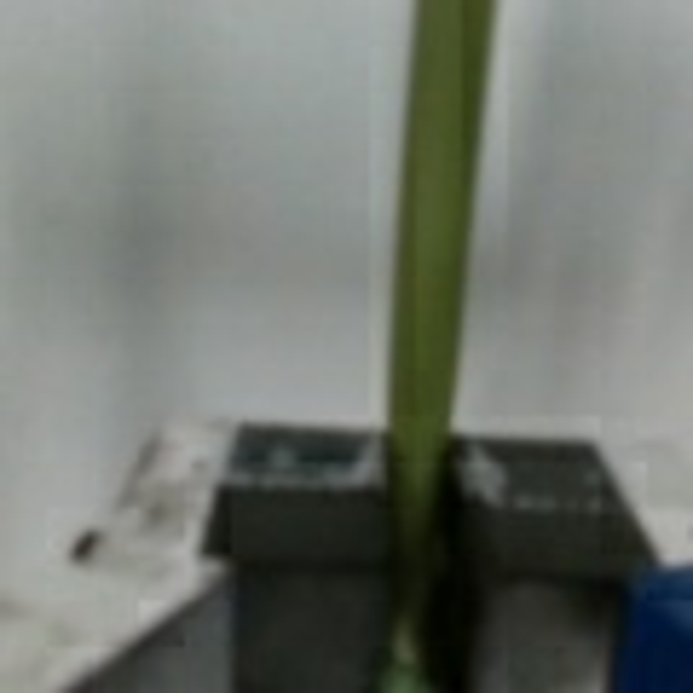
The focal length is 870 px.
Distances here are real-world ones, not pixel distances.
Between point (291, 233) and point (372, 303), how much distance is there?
2.0 centimetres

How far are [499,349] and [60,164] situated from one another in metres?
0.086

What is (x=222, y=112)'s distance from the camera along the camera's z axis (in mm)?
149

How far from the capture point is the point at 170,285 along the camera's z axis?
16.2 cm

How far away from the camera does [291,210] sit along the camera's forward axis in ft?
0.512

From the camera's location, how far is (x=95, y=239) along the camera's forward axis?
15.9 cm

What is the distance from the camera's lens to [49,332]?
0.546 ft

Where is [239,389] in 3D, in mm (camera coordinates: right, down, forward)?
(-26, 3, 171)

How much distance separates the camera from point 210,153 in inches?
5.99

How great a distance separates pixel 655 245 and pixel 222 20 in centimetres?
8.4

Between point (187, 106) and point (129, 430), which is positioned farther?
point (129, 430)

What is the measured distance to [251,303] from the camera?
16.3 centimetres

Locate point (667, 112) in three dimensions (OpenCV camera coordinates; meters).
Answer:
(0.049, -0.044, 0.150)

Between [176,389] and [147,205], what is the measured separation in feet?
0.120

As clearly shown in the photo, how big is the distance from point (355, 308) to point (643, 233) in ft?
0.177

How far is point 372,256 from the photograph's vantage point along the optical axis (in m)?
0.160

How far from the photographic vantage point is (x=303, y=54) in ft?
0.478

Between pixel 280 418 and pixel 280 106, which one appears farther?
pixel 280 418

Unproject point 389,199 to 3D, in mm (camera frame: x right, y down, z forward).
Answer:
(3, -31, 155)

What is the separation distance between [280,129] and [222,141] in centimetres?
1.0
